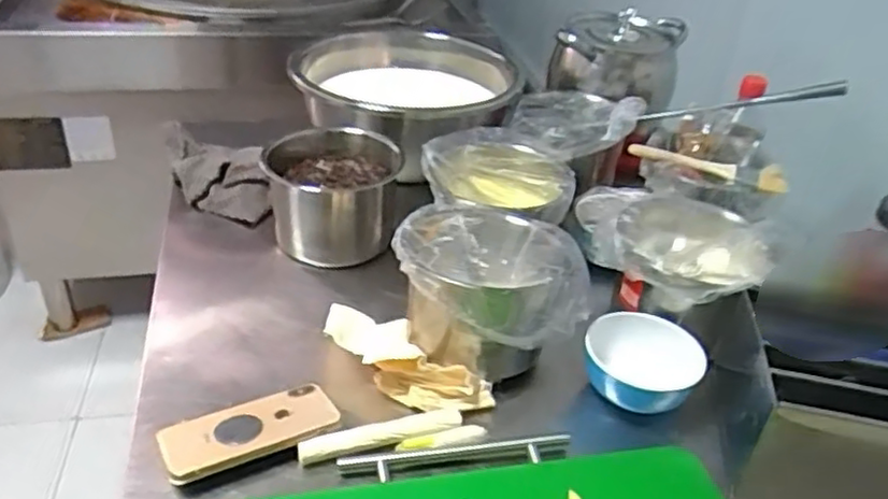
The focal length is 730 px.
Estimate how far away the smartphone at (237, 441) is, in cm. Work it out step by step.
Edges: (163, 464), (333, 403)
True size parallel to the image plane ≈ 15.2 cm
Apparent size = √((333 - 163)² + (464 - 403)²) = 181 px
Depth = focal length × true size / apparent size = 730 × 15.2 / 181 = 61.3 cm
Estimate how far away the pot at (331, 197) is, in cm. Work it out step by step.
Edges: (260, 163), (403, 163)
True size parallel to the image plane ≈ 17.0 cm
Apparent size = 403 - 260 = 143 px
Depth = focal length × true size / apparent size = 730 × 17.0 / 143 = 86.8 cm
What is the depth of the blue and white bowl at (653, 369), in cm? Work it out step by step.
Edges: (584, 362), (708, 362)
True size parallel to the image plane ≈ 11.8 cm
Apparent size = 708 - 584 = 124 px
Depth = focal length × true size / apparent size = 730 × 11.8 / 124 = 69.5 cm
